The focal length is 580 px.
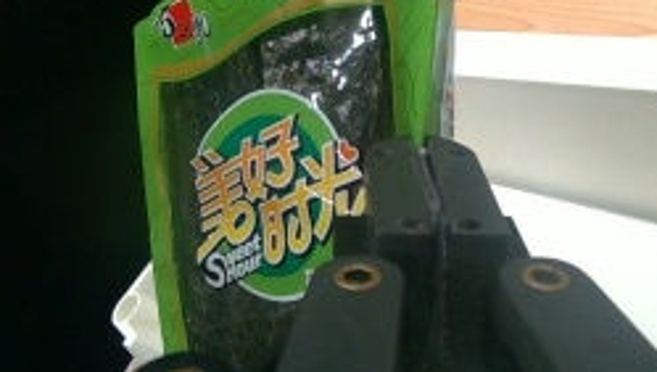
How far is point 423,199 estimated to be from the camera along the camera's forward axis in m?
0.087

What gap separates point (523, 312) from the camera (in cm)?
6.4

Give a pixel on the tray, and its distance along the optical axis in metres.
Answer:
[655, 193], 0.243 metres

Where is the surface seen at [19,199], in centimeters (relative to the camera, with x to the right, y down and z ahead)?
(-52.2, 2.1, 101.2)

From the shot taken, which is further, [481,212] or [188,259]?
[188,259]

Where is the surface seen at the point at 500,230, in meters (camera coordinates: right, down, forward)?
(0.024, 0.006, 0.079)

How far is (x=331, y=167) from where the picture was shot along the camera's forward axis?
133 millimetres

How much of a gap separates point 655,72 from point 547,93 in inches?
4.82

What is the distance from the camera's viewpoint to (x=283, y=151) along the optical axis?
0.474 feet

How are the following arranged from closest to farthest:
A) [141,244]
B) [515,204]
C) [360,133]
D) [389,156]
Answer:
[389,156]
[360,133]
[515,204]
[141,244]

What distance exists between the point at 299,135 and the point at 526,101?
15.1cm

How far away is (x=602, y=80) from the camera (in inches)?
8.62

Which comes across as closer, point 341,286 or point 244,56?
point 341,286

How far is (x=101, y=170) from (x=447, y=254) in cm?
109.4

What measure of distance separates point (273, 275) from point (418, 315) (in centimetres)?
7.1

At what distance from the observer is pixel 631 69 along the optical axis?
0.326 meters

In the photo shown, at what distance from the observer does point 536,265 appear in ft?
0.240

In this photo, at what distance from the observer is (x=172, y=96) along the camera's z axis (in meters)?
0.171
